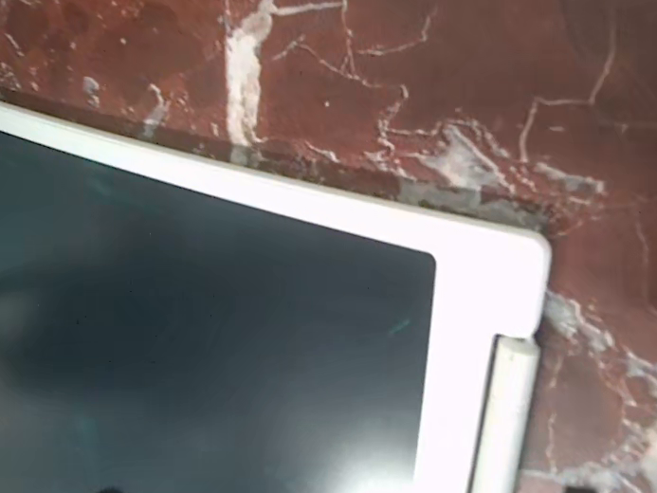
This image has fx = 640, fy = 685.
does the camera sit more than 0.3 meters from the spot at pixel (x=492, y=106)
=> nope
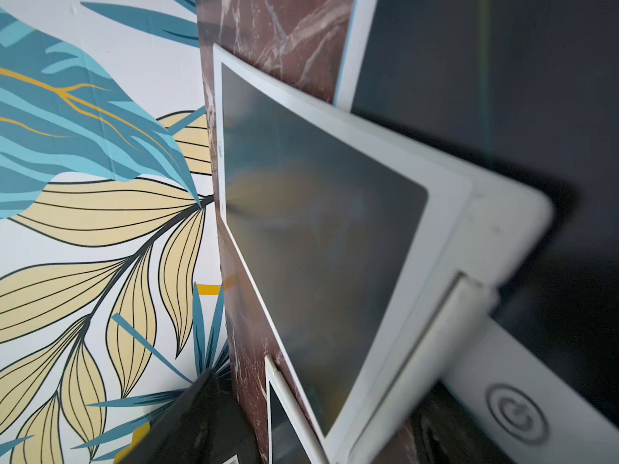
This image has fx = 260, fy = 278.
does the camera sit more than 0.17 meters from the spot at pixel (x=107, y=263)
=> yep
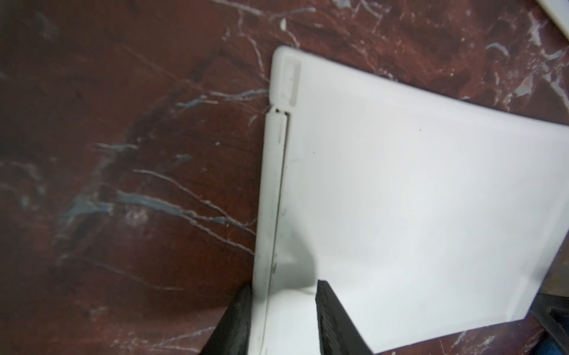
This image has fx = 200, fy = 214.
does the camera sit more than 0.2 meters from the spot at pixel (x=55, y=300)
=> nope
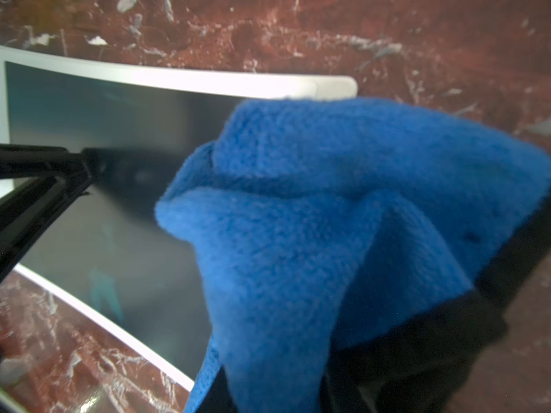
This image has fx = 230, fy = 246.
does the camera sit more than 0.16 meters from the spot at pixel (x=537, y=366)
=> nope
